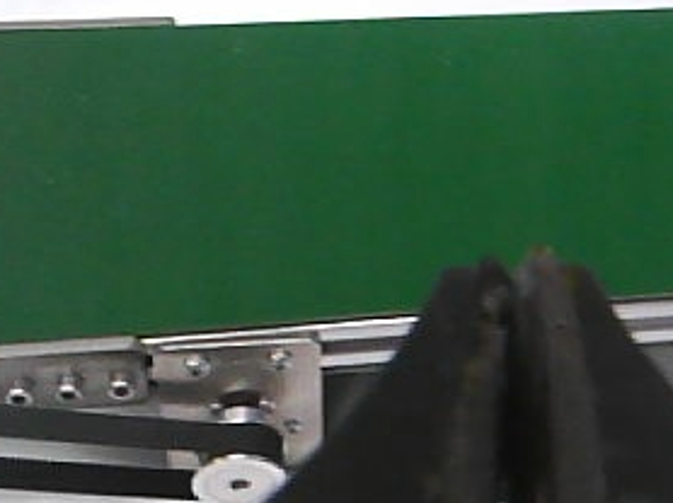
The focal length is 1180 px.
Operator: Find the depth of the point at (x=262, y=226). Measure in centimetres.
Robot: 39.8
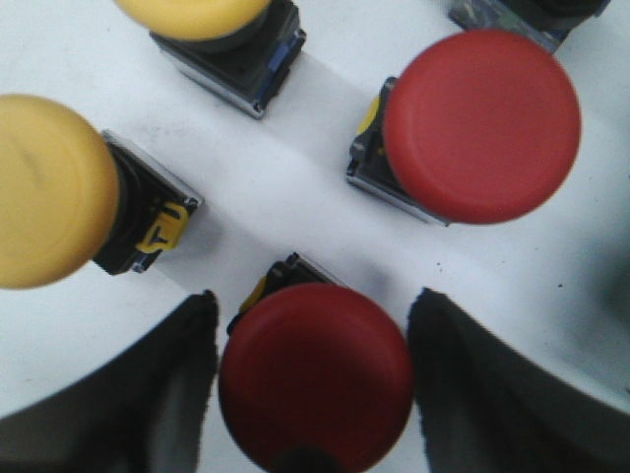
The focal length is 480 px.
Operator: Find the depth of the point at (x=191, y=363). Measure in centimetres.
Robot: 10.0
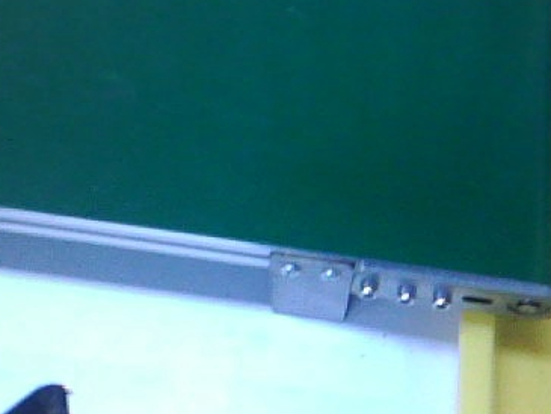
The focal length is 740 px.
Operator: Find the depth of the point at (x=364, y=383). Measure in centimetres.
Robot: 33.0
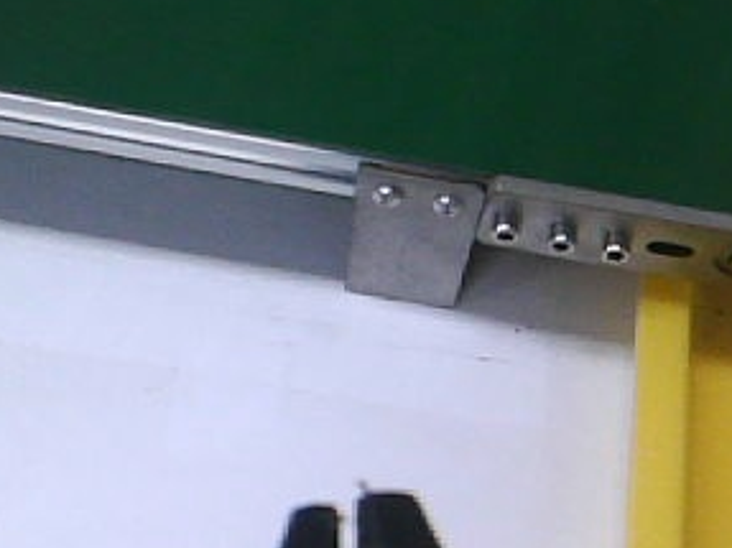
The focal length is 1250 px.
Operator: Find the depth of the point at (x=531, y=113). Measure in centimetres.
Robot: 32.6
